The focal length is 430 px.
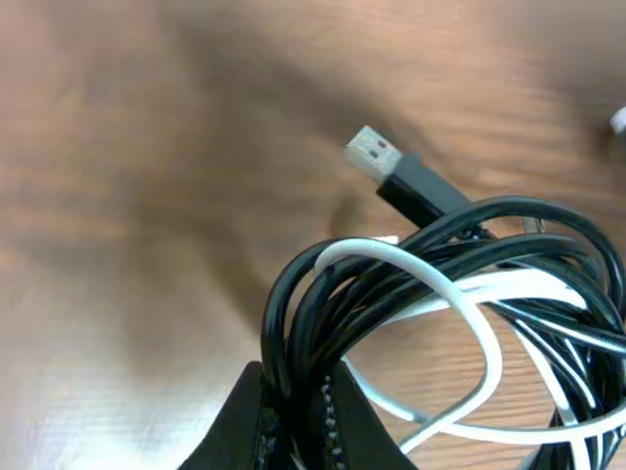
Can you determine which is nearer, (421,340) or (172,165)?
(172,165)

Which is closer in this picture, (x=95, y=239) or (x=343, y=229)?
(x=95, y=239)

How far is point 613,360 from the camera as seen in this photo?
0.109 metres

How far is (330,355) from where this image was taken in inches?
3.58

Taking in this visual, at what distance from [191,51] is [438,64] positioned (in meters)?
0.121

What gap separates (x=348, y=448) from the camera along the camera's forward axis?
0.200ft

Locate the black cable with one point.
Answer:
(274, 320)

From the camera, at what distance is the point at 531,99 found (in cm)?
22.9

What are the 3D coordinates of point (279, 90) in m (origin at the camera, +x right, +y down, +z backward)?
(-0.015, -0.064, -0.189)

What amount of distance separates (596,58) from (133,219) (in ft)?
0.871

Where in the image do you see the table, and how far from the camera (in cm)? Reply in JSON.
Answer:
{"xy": [73, 196], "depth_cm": 16.0}

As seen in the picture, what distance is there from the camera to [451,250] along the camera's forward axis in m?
0.100

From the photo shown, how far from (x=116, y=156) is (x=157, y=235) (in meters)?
0.036

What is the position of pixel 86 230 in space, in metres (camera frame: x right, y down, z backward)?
(-0.088, -0.002, -0.160)

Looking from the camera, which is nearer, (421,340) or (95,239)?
(95,239)

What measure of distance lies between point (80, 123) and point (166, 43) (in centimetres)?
4.9

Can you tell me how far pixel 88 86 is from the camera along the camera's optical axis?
16.6 cm

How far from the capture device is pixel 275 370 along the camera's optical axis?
0.089 meters

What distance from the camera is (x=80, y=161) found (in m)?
0.162
